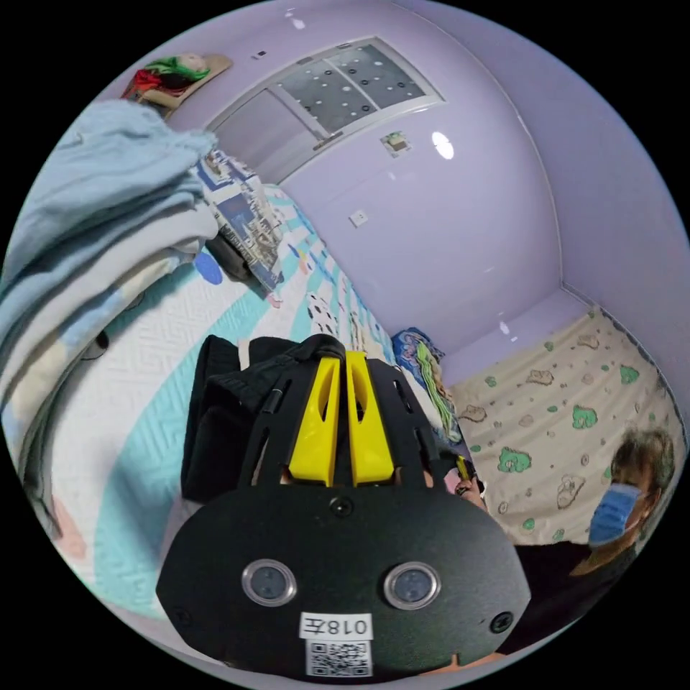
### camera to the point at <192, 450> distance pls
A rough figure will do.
roughly 0.2 m

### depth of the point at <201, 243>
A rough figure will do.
roughly 0.2 m

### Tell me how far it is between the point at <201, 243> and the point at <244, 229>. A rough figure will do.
roughly 0.2 m

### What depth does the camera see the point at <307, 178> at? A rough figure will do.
roughly 1.3 m

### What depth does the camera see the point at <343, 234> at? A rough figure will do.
roughly 1.6 m

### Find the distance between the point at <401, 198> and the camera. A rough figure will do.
roughly 1.4 m

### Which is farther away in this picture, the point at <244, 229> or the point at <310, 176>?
the point at <310, 176>

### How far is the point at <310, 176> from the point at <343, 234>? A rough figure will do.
roughly 0.6 m

